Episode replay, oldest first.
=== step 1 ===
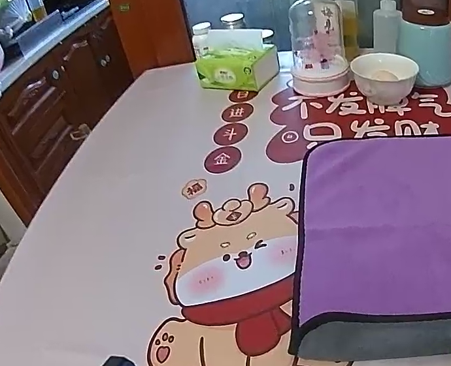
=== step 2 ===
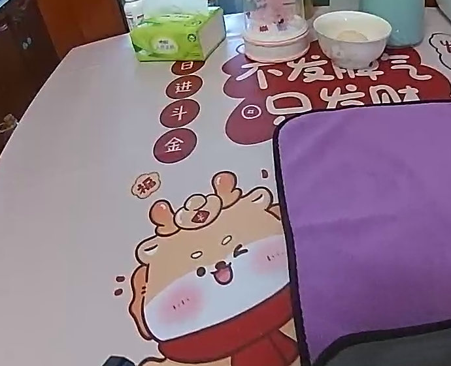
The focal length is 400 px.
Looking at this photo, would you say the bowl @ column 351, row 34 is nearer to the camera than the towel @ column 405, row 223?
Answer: no
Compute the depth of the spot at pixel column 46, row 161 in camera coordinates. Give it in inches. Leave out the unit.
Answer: 21.2
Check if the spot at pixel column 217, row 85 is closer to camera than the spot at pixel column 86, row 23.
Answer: yes
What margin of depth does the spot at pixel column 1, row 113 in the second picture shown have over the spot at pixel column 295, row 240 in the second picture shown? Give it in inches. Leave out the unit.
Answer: 47.8
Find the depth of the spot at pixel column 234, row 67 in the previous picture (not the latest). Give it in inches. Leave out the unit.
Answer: 28.8
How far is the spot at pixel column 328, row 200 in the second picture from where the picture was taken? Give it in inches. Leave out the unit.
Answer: 15.3
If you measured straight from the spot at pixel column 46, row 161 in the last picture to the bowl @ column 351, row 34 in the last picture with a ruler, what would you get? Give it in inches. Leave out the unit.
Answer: 18.7
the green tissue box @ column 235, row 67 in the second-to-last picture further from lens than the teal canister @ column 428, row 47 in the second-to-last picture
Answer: yes
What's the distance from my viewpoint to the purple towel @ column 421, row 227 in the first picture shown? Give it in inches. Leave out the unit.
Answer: 16.2
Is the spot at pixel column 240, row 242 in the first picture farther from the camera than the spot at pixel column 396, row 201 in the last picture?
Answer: yes
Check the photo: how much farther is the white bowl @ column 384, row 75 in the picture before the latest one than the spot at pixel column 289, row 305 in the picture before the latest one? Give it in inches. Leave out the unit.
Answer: 9.6
